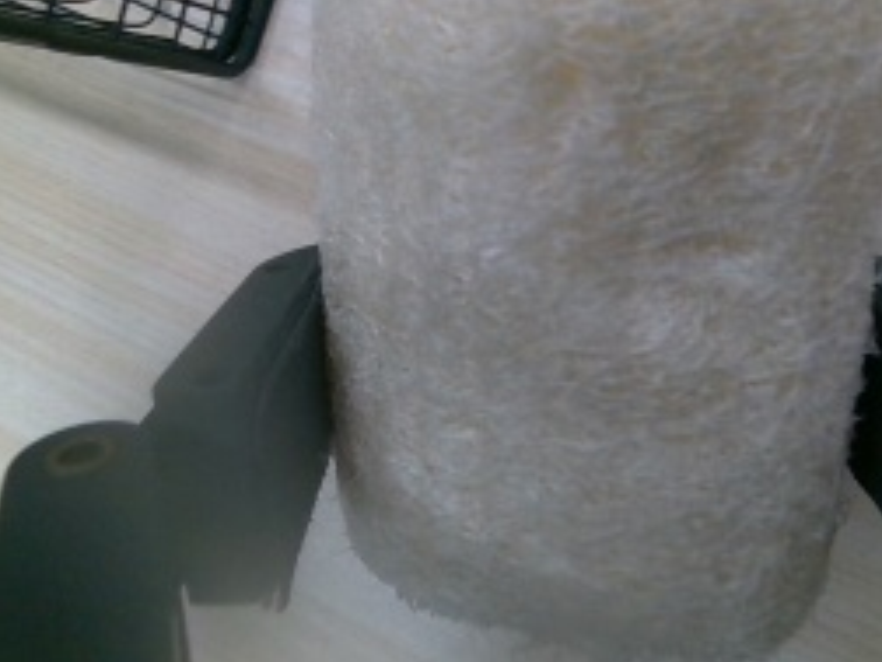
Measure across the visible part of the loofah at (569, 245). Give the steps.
Real size ≈ 5.1 cm
Edges: (323, 245), (869, 245)
Size in the image = 869 − 323 = 546 px
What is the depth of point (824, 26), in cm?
5.9
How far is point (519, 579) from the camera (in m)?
0.08
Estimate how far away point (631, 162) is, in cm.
6.1
